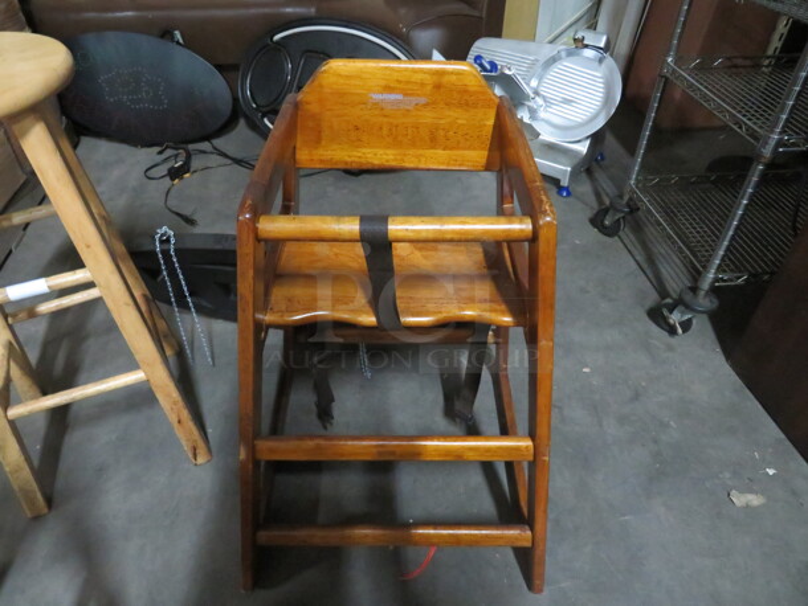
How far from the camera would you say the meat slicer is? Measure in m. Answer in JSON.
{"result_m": 1.888}
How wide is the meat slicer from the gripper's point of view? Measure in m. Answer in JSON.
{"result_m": 0.395}
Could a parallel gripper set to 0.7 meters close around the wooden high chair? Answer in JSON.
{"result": true}
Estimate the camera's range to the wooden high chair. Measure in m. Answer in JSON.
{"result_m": 1.051}
